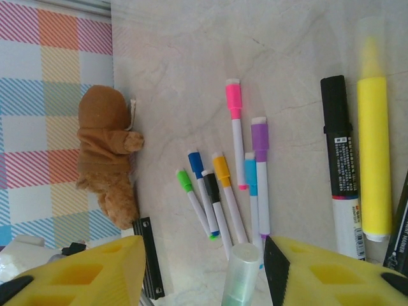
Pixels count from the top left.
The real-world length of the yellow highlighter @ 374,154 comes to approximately 12.8cm.
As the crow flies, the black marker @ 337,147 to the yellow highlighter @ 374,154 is 2.1cm.
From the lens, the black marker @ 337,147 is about 16.4cm away.
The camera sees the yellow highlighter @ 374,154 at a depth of 14.8cm.
